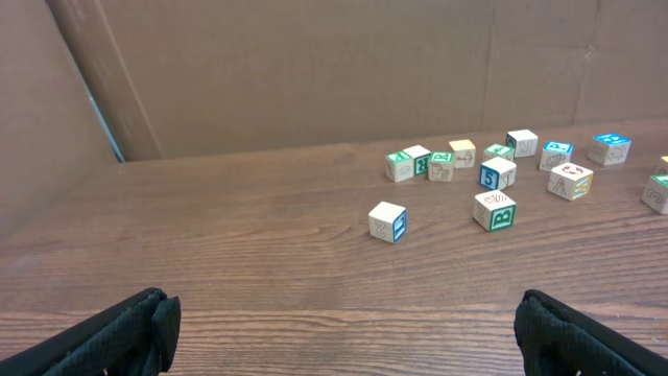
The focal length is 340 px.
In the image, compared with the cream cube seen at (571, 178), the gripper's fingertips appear lower.
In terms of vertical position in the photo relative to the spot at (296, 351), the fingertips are further up.
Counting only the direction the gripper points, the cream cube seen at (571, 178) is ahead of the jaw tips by 279 millimeters.
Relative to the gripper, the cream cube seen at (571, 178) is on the right.
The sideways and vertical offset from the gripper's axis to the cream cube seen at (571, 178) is 269 millimeters to the right and 85 millimeters down.
